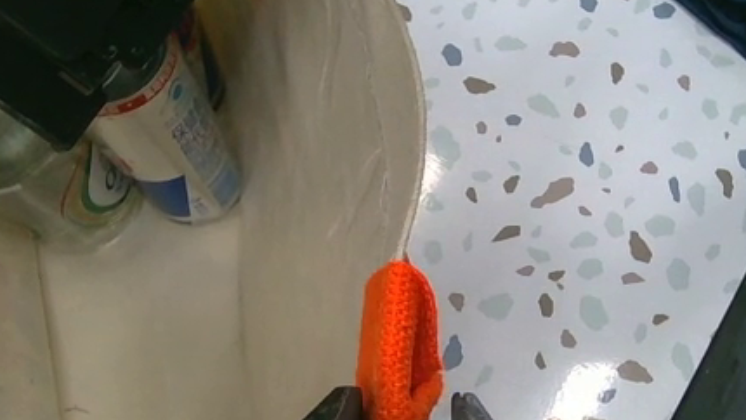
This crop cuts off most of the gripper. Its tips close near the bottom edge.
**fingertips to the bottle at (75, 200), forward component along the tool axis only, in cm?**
Roughly 15.7 centimeters.

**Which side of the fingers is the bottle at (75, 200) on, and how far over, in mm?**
Left 159 millimeters.

